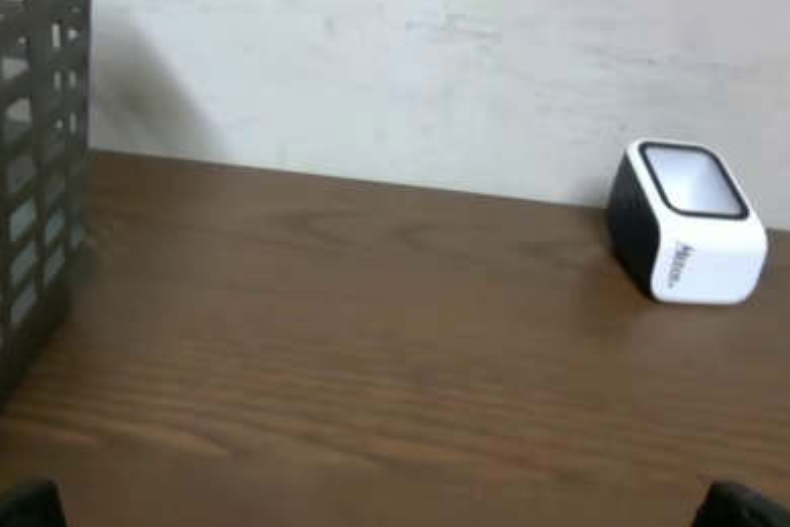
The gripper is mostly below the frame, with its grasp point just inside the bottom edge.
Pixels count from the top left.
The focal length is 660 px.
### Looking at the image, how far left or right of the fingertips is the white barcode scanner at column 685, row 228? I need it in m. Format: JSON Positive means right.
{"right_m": 0.220}

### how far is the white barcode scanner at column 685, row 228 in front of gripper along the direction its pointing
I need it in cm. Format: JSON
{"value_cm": 37.0}

